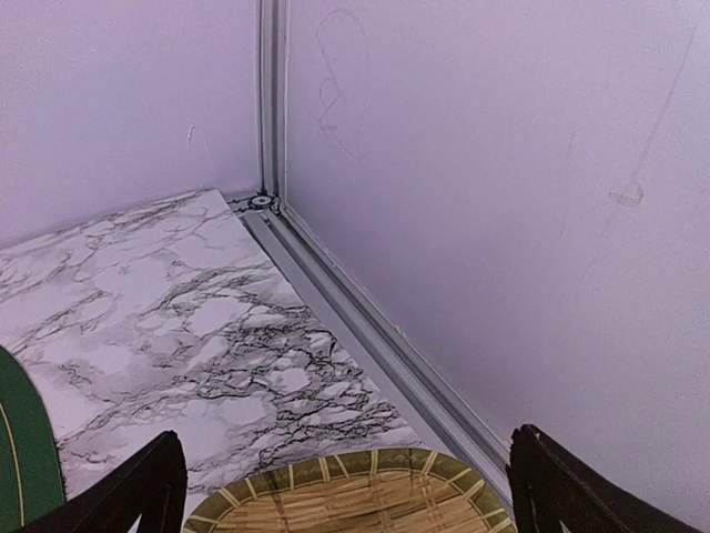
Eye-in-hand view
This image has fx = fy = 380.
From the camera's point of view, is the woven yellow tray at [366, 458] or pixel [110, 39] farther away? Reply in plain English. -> Comparing pixel [110, 39] with the woven yellow tray at [366, 458], the object at greater depth is pixel [110, 39].
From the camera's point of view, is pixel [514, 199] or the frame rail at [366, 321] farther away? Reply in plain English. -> Comparing the frame rail at [366, 321] with pixel [514, 199], the object at greater depth is the frame rail at [366, 321].
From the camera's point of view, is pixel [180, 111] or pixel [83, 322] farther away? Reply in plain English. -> Comparing pixel [83, 322] with pixel [180, 111], the object at greater depth is pixel [180, 111].
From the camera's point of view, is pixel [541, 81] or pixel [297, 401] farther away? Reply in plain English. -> Comparing pixel [297, 401] with pixel [541, 81], the object at greater depth is pixel [297, 401].
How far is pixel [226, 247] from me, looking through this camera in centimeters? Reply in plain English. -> The z-distance from the camera to pixel [226, 247] is 40.4 centimetres.
